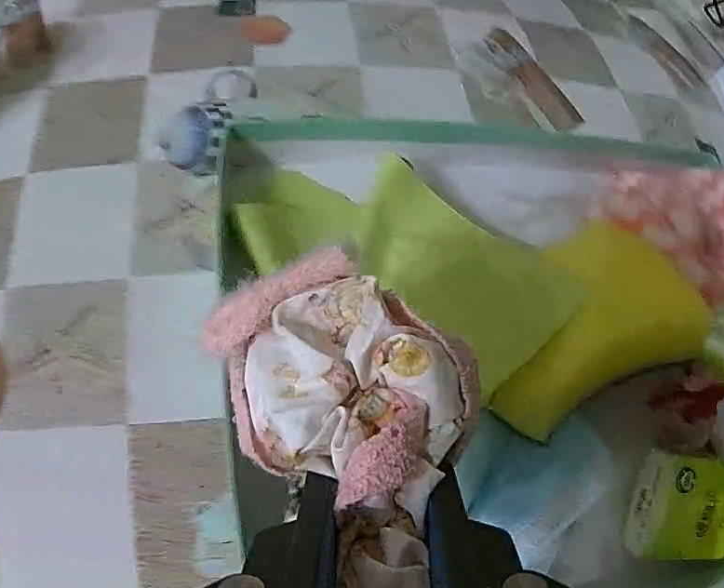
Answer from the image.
The distance between the lens and the spot at 124,81 is twenty-nine centimetres.
In camera coordinates, the spot at 181,218 has a depth of twenty-six centimetres.
The spot at 96,220 has a depth from the camera of twenty-five centimetres.
The spot at 96,220 and the spot at 284,339 are eighteen centimetres apart.
The vector from the spot at 181,218 to the spot at 124,81 has a length of eleven centimetres.
Seen from the camera, the spot at 125,252 lies at a depth of twenty-four centimetres.
Measured from the camera, the spot at 606,523 is twenty-two centimetres away.
Measured from the camera, the farther of the spot at 284,339 and the spot at 203,353 is the spot at 203,353.
